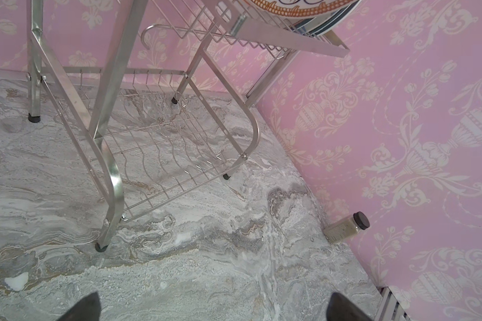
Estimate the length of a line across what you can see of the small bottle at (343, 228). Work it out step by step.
Physical span ≈ 11.3 cm
Endpoints: (326, 238), (366, 217)
Apparent span = sqrt((366 - 326)^2 + (238 - 217)^2) = 45 px
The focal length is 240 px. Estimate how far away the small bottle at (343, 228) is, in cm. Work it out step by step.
Distance = focal length * physical span / apparent span = 240 * 11.3 / 45 = 60.3 cm
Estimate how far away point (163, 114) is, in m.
0.56
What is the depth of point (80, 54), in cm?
46.6
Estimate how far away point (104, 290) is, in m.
0.31
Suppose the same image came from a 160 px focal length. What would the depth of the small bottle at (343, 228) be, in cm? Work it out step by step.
Distance = focal length * physical span / apparent span = 160 * 11.3 / 45 = 40.2 cm
